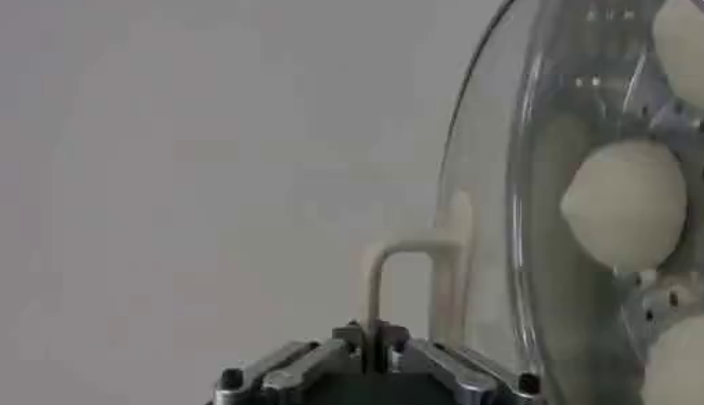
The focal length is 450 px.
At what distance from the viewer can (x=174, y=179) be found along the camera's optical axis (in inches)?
20.36

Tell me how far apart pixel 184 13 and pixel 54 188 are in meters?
0.251

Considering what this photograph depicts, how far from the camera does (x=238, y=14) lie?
49.6 centimetres

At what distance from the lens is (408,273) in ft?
1.751

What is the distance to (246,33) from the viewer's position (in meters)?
0.499

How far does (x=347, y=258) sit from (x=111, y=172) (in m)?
0.289

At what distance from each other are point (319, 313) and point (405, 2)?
36.7cm

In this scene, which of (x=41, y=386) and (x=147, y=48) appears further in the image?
(x=41, y=386)

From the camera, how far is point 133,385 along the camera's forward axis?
1.819 feet

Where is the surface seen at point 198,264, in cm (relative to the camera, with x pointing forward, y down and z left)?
(53.2, 7.4, 18.2)

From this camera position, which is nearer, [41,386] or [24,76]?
[24,76]

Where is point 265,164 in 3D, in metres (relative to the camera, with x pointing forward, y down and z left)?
(0.517, -0.043, 0.099)

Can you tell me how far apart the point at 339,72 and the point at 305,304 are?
27.2 cm

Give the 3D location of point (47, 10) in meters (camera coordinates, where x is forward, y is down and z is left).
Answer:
(0.488, -0.208, 0.330)

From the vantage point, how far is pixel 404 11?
50.0 centimetres

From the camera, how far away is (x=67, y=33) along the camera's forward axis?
0.493 metres

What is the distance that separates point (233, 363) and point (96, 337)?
0.564 feet

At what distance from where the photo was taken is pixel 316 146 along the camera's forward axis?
0.516 metres

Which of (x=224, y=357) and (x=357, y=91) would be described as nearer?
(x=357, y=91)

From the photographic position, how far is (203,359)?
0.551 m

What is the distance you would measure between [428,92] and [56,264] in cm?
48.1
